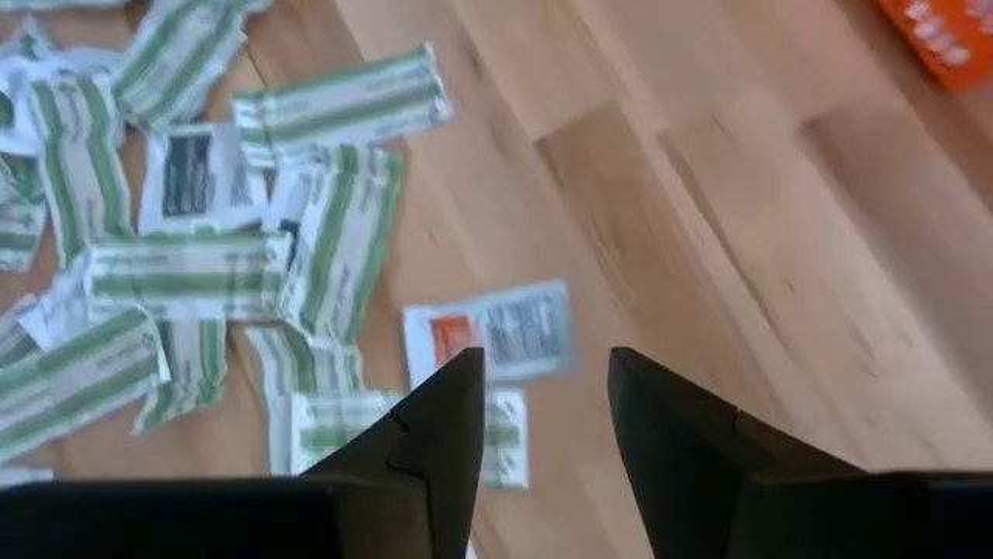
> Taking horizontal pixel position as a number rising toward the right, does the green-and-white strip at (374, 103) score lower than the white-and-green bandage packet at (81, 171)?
no
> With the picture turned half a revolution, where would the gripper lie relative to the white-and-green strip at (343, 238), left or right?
left
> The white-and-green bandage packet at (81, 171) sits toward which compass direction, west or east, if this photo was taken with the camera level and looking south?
east
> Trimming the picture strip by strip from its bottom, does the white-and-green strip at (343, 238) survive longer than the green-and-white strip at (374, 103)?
no
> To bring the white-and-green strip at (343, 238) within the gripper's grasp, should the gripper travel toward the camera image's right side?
no
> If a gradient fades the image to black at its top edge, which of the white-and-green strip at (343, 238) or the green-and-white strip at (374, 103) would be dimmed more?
the green-and-white strip
